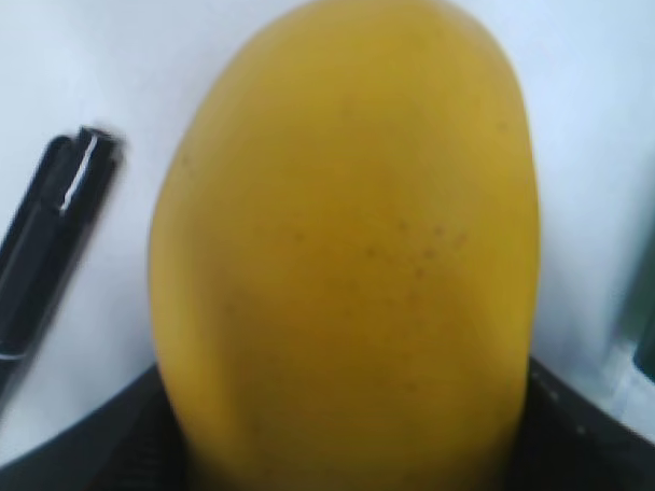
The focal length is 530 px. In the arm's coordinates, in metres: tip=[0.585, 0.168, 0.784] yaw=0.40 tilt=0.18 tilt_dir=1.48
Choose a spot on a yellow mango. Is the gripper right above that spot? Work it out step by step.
Yellow mango: at (345, 242)
Going straight down, the gripper lands at: (342, 370)
Gap right in the picture: about -0.005 m
Gap up in the picture: about 0.044 m
Picture right, in the arm's axes = (cos(yaw), sin(yaw)) = (cos(0.40), sin(0.40)) = (0.921, 0.389)
Picture up, in the arm's axes = (-sin(yaw), cos(yaw)) = (-0.389, 0.921)
Move = gap right * picture right + gap up * picture up = -0.005 * (0.921, 0.389) + 0.044 * (-0.389, 0.921) = (-0.022, 0.039) m
New position = tip + move = (0.585, 0.168) + (-0.022, 0.039) = (0.563, 0.207) m
Length of the move = sqrt((-0.022)^2 + 0.039^2) = 0.045 m
Lined up (within 0.02 m)? 0.045 >= 0.02, so no
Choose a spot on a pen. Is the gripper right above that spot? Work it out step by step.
Pen: at (45, 237)
Going straight down, the gripper lands at: (342, 370)
Gap right in the picture: about -0.061 m
Gap up in the picture: about 0.036 m
Picture right, in the arm's axes = (cos(yaw), sin(yaw)) = (cos(0.40), sin(0.40)) = (0.921, 0.389)
Picture up, in the arm's axes = (-sin(yaw), cos(yaw)) = (-0.389, 0.921)
Move = gap right * picture right + gap up * picture up = -0.061 * (0.921, 0.389) + 0.036 * (-0.389, 0.921) = (-0.070, 0.009) m
New position = tip + move = (0.585, 0.168) + (-0.070, 0.009) = (0.515, 0.177) m
Length of the move = sqrt((-0.070)^2 + 0.009^2) = 0.071 m
Lined up (within 0.02 m)? 0.071 >= 0.02, so no
